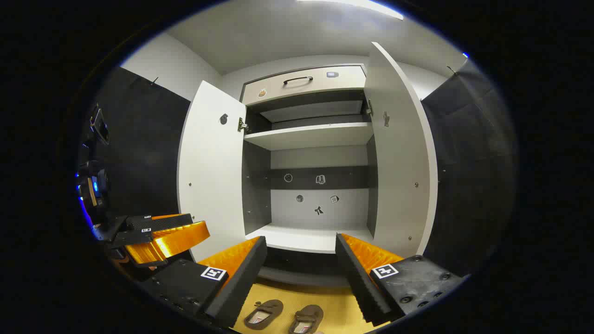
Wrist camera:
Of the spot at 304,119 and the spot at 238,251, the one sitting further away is the spot at 304,119.
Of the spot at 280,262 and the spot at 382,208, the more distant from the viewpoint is the spot at 280,262.
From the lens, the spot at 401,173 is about 0.237 m away.
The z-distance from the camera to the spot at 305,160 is 0.731 m.
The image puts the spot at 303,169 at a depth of 0.729 m.
